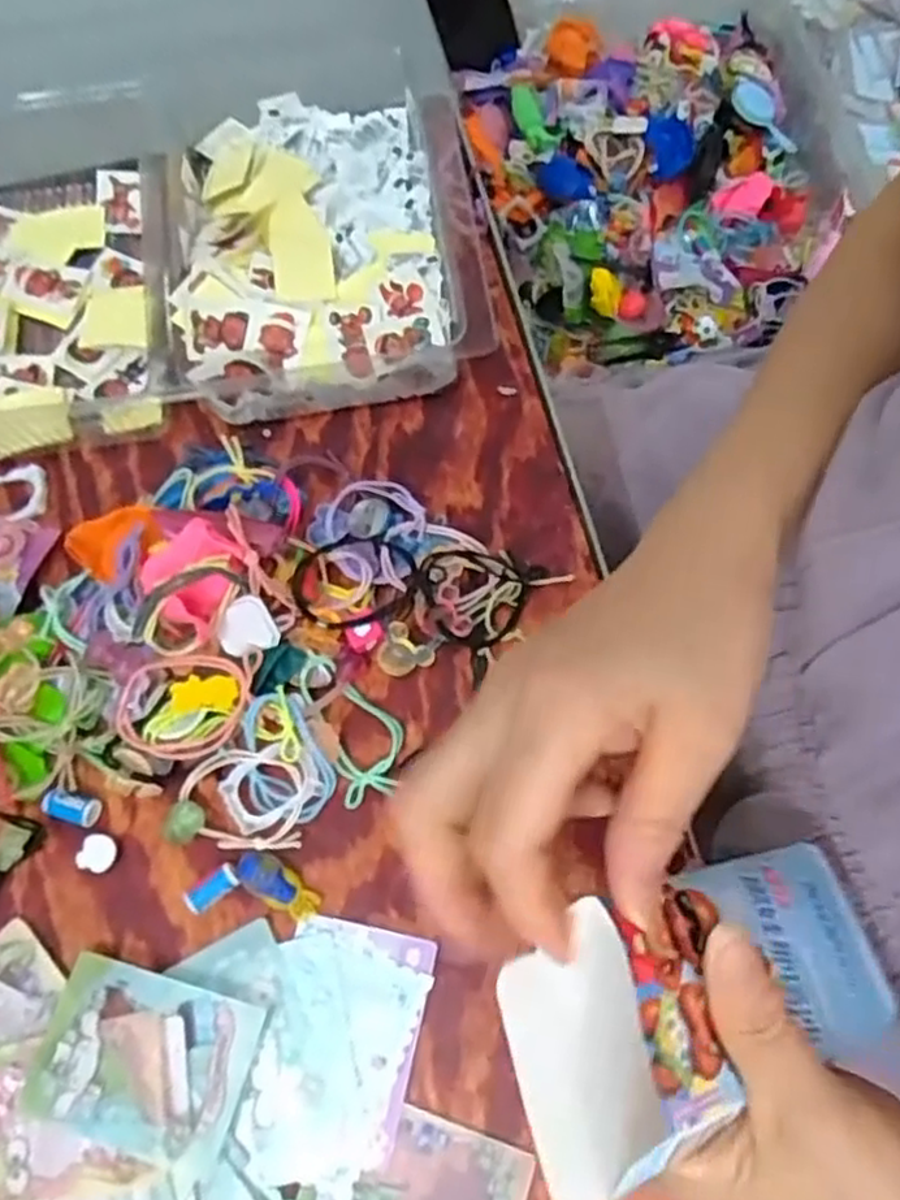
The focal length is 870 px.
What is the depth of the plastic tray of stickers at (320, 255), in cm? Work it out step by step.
Opposite edges: (151, 255), (479, 255)
True span ≈ 17.9 cm
Span in pixels = 479 − 151 = 328 px
Distance from the camera = focal length × true span / span in pixels = 870 × 17.9 / 328 = 47.5 cm
